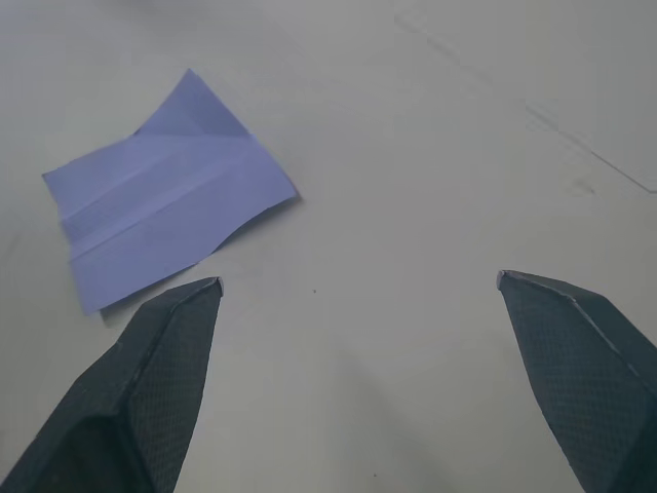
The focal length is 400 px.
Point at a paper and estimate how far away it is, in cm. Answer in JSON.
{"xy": [149, 202], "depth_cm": 26.3}
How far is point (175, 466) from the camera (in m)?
0.071
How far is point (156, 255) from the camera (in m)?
0.240
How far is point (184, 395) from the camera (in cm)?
7.6
